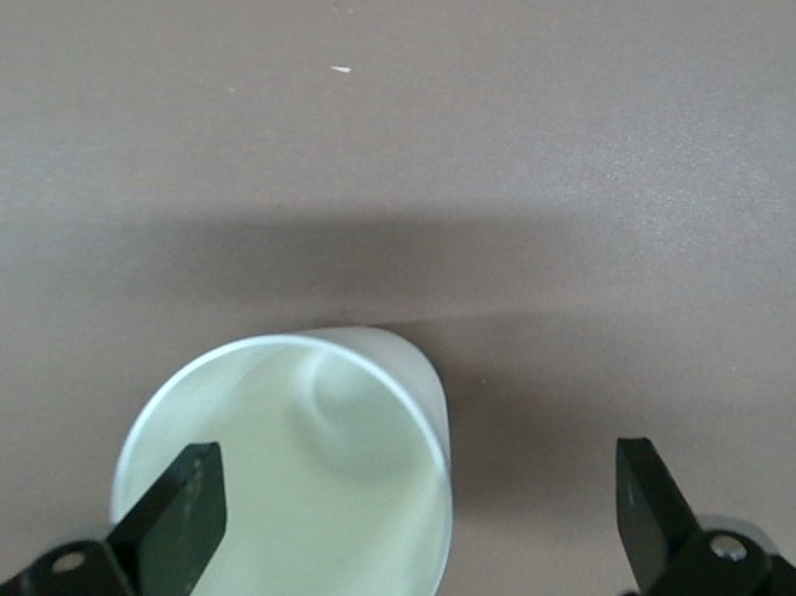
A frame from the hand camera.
Teleop check — nudging the hand 0.02 m forward, would it still be short of the cup @ (288,474)?
Answer: Yes
Side of the cup @ (288,474) with respect to the end effector: left or right?
Answer: Left
